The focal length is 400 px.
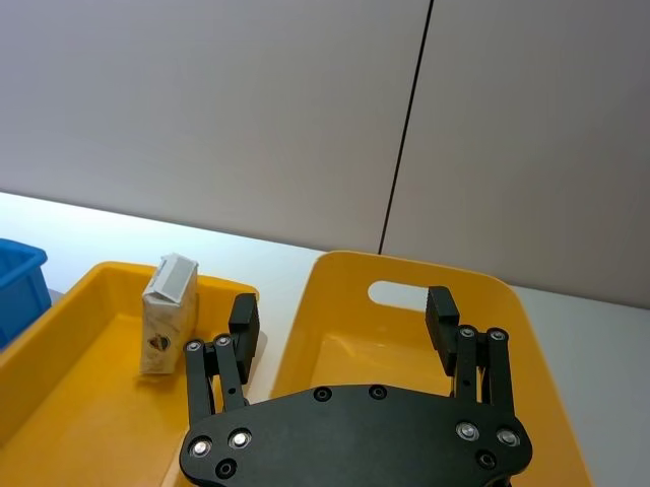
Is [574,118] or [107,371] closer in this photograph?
[107,371]

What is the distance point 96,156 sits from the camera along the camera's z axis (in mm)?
580

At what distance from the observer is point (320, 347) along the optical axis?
17.49 inches

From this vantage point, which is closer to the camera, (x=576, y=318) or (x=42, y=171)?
(x=576, y=318)

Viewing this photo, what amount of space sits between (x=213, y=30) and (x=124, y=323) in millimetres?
346

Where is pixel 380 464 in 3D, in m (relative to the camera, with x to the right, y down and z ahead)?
(0.013, 0.055, 0.098)

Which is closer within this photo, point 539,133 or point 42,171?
point 539,133

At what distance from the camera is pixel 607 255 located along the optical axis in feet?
1.697

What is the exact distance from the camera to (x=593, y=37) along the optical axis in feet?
1.281

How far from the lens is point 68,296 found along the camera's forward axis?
381mm

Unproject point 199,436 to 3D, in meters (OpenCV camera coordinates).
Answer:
(-0.035, 0.054, 0.111)

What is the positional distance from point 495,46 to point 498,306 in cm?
26.9

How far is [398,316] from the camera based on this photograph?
1.454ft

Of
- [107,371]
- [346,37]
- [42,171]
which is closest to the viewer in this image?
[107,371]

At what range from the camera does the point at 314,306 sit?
0.402 meters

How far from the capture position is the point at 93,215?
2.010 feet

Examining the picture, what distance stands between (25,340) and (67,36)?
0.372 meters

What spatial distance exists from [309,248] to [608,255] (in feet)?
1.341

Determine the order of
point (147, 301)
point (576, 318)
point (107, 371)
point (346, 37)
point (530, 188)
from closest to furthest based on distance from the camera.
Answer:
point (147, 301)
point (107, 371)
point (346, 37)
point (530, 188)
point (576, 318)

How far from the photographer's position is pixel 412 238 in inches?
22.52

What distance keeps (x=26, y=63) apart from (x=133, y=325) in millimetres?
374

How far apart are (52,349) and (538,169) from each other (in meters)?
0.550

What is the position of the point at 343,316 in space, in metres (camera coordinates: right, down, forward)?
(0.019, 0.083, 0.451)
